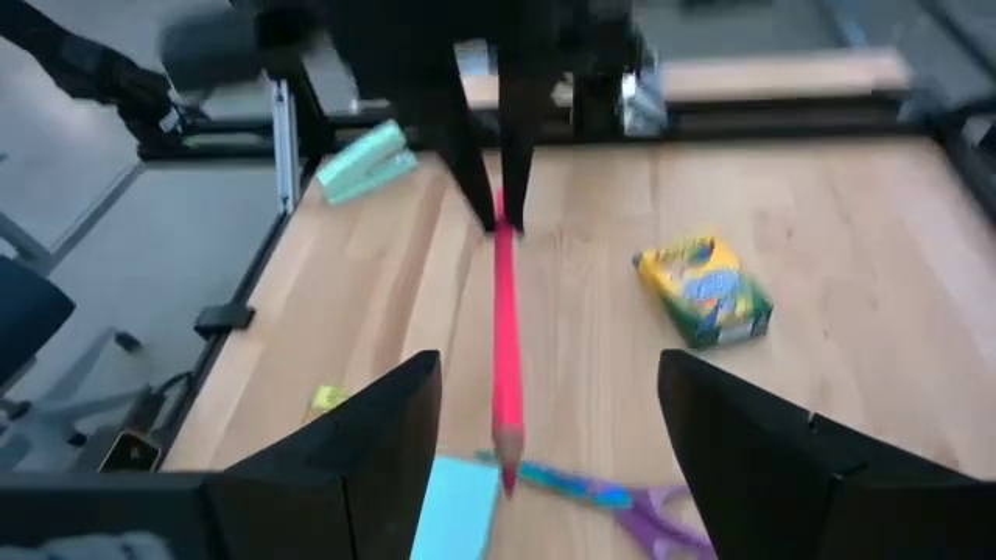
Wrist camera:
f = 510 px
Is the yellow-green crayon box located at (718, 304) less than 56 cm from the gripper's fingertips? (Y/N)
Y.
What side-to-side motion aligns the claw with the purple-handled scissors, in cm? Tell me briefly.
Roughly 8.2 cm right for the purple-handled scissors.
Along the gripper's pointing direction, how far is the fingertip plane from the purple-handled scissors, in cm? Tell me briefly.
That'd be 17.6 cm.
Looking at this wrist-camera photo, should the end effector go up or down to be pointed right at the purple-handled scissors? Tell me briefly.
Down, in the camera frame.
